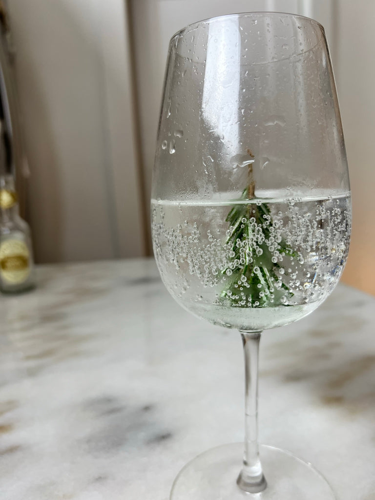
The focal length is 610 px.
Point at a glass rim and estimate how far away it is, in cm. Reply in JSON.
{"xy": [243, 15], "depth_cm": 26.1}
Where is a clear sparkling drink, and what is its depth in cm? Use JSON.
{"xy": [252, 256], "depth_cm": 26.0}
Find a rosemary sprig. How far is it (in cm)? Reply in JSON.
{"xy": [254, 256], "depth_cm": 26.0}
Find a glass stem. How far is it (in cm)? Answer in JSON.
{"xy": [252, 451], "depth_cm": 30.3}
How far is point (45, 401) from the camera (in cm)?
38.2
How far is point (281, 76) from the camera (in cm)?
26.0
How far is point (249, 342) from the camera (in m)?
0.30
